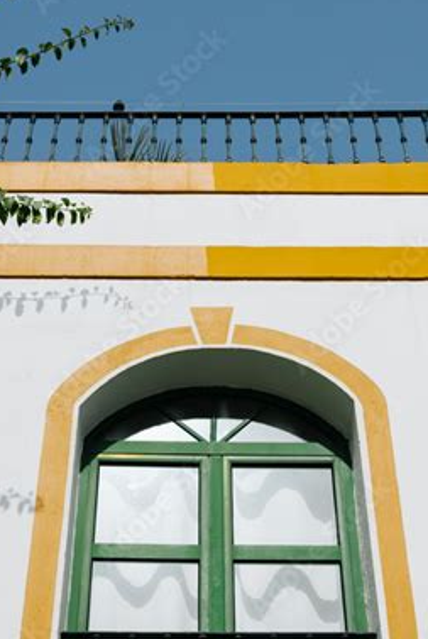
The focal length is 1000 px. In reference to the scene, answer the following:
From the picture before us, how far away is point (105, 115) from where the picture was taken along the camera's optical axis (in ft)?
23.1

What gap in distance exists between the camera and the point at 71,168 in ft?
21.7

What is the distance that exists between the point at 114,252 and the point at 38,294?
55cm

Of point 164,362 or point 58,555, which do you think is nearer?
point 58,555

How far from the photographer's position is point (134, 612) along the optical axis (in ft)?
16.6

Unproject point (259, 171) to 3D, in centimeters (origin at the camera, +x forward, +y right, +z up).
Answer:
(660, 30, 97)

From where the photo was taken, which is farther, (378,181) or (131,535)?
(378,181)

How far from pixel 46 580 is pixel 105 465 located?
1022 mm

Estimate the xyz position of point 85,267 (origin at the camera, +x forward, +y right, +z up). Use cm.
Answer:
(605, -77, 31)

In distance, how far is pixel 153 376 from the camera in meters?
5.79

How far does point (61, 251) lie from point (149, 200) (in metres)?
0.71

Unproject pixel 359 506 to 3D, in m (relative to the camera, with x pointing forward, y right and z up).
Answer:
(5.33, 0.78, -1.00)

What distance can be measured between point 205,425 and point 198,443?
174mm

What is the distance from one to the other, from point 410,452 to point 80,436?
5.84 ft

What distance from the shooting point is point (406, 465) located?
17.0ft

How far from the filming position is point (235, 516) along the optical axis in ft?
17.8

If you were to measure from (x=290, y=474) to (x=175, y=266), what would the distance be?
4.71ft

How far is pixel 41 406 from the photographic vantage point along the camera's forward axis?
5378 mm

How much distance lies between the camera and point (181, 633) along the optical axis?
4747mm

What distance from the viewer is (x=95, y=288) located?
596cm

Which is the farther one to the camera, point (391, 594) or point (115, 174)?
point (115, 174)
